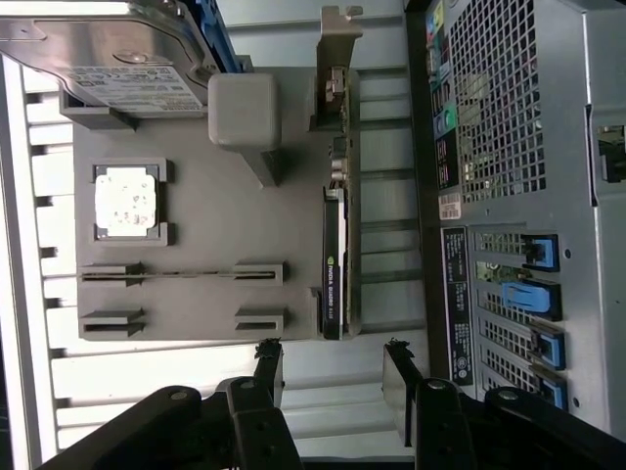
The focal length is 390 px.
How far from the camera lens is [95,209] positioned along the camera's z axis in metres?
0.278

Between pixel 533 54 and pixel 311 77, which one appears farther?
pixel 311 77

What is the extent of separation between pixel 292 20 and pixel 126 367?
0.995 ft

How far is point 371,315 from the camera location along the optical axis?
12.00 inches

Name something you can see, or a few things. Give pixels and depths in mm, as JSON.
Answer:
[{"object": "graphics card", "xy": [333, 265], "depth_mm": 223}, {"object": "tray", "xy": [210, 220], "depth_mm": 294}]

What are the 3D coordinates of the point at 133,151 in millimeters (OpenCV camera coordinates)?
(-136, -67, 291)

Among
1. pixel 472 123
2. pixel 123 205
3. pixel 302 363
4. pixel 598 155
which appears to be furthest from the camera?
pixel 302 363

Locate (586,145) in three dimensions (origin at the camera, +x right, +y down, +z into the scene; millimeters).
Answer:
(98, -34, 136)

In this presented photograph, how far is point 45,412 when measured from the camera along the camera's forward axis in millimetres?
305

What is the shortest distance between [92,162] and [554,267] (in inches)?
11.68

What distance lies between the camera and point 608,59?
13.3 centimetres

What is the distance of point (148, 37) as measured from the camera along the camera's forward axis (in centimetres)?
16.6

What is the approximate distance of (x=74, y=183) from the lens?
0.955ft

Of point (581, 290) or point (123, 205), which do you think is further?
point (123, 205)

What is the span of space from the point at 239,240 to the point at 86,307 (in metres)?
0.128

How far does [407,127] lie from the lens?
30.0 centimetres

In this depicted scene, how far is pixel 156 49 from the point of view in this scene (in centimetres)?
17.7

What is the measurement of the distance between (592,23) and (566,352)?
123 millimetres
